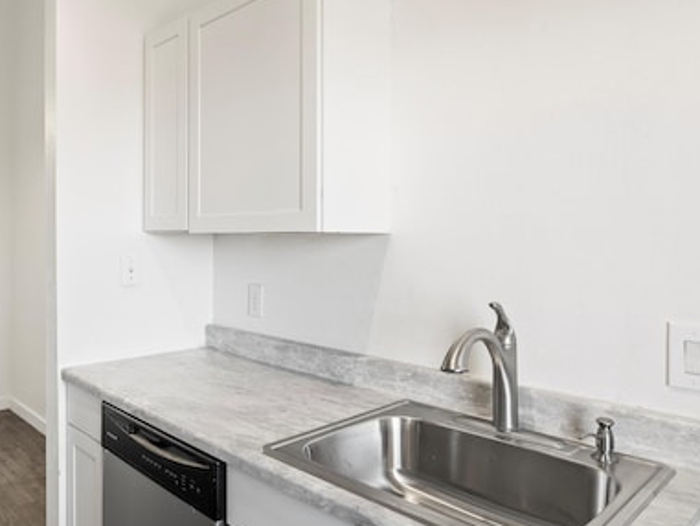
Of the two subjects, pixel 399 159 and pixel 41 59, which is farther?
pixel 41 59

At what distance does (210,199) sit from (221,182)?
0.24 feet

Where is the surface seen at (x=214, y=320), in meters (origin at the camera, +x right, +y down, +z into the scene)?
(-0.56, 0.23, 2.25)

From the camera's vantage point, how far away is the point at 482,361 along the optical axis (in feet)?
5.08

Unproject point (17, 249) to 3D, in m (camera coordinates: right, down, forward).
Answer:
(-2.34, -0.09, 3.68)

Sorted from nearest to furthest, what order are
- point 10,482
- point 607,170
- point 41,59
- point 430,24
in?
point 607,170 → point 430,24 → point 10,482 → point 41,59

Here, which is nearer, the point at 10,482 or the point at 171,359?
the point at 171,359

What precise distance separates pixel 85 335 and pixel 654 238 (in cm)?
164

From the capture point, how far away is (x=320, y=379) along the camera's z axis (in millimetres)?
1831

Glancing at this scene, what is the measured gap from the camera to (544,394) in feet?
4.66

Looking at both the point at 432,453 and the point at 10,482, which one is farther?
the point at 10,482

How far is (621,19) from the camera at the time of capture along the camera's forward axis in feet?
4.23

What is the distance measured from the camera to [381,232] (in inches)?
65.7

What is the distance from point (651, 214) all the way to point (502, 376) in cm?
46

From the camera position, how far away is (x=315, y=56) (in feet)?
4.71

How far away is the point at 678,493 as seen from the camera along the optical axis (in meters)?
1.14

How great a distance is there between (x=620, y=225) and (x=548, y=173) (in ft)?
0.63

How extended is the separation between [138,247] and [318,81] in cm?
97

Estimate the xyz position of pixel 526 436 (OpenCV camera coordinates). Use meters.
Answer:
(0.39, 0.39, 1.37)

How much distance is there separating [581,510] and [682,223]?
61cm

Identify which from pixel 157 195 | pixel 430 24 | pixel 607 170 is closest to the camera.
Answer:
pixel 607 170

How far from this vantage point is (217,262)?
88.0 inches

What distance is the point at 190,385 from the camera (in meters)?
1.68
